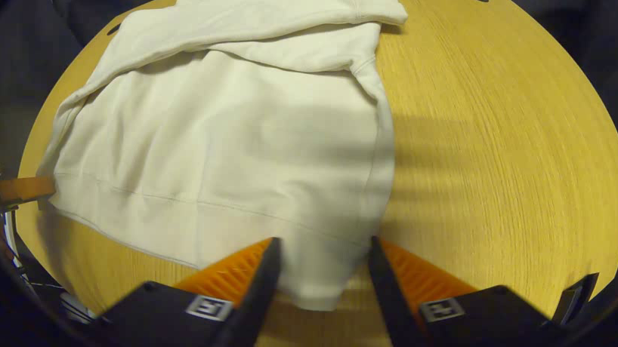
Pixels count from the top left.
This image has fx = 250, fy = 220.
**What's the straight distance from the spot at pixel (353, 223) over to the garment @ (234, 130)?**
113mm.

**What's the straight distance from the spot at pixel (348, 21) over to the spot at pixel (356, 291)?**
269mm.

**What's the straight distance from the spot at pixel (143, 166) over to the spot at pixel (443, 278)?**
221mm.

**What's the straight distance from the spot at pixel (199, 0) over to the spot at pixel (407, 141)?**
461mm.

